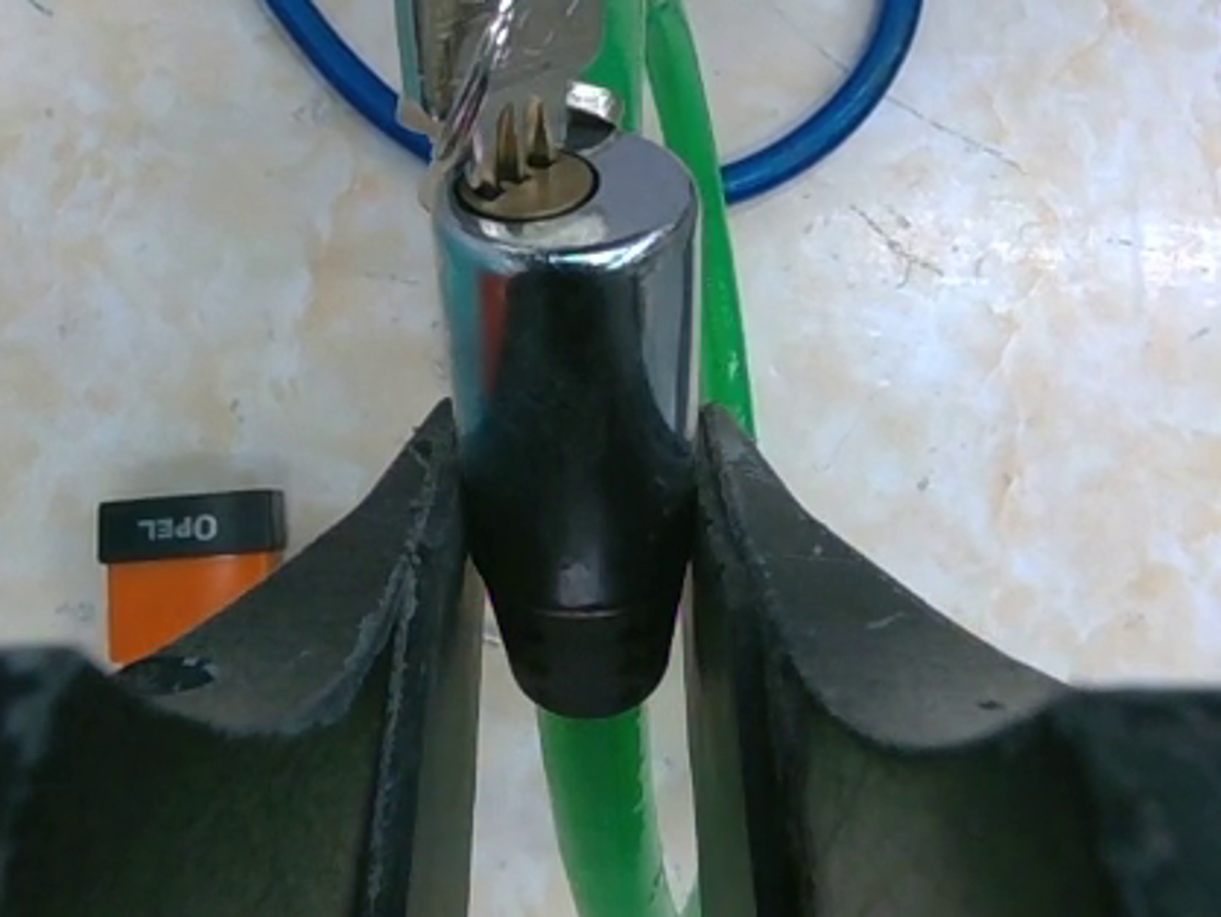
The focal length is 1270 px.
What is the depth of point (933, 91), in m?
0.371
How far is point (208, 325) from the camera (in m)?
0.359
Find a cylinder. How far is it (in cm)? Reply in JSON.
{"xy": [562, 287], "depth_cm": 9.3}
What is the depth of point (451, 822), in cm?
10.5
